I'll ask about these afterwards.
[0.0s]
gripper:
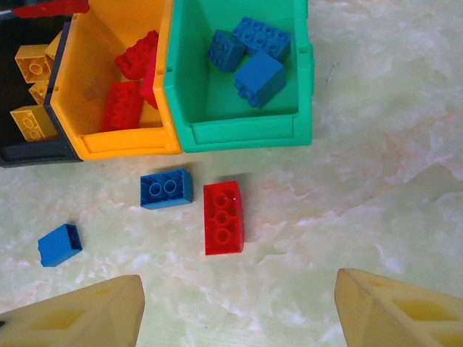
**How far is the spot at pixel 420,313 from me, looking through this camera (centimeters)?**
7.0 cm

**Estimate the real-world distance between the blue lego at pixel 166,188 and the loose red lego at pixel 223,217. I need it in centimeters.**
6.6 cm

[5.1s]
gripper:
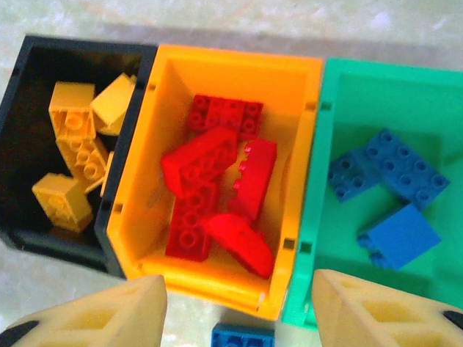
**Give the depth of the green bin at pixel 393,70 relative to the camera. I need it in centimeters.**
17.8 cm

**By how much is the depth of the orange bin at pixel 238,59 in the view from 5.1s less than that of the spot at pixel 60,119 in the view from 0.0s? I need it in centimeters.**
8.4 cm

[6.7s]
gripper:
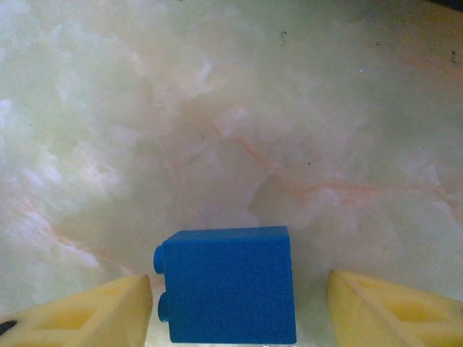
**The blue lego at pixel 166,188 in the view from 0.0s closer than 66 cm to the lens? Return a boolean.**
true

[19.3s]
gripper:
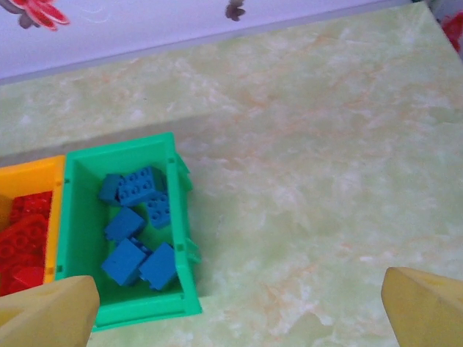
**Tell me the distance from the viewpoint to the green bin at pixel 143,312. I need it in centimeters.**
27.4 cm

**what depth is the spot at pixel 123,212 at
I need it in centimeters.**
33.8 cm

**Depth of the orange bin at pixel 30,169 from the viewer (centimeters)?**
31.0 cm

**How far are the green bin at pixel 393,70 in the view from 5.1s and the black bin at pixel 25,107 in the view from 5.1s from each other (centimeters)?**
28.0 cm

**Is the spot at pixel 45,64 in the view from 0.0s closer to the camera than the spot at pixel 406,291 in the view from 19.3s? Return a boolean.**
false

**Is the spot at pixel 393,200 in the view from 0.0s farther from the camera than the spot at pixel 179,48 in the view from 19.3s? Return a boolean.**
false

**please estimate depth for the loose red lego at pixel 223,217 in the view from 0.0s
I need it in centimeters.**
25.9 cm

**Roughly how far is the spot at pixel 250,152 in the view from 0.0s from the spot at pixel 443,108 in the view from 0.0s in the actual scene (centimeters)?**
17.8 cm

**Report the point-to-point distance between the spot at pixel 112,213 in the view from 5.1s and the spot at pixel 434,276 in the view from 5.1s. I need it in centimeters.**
24.1 cm

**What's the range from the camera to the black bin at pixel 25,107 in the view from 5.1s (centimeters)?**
23.7 cm

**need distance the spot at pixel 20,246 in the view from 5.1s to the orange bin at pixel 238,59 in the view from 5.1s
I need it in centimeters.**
24.3 cm

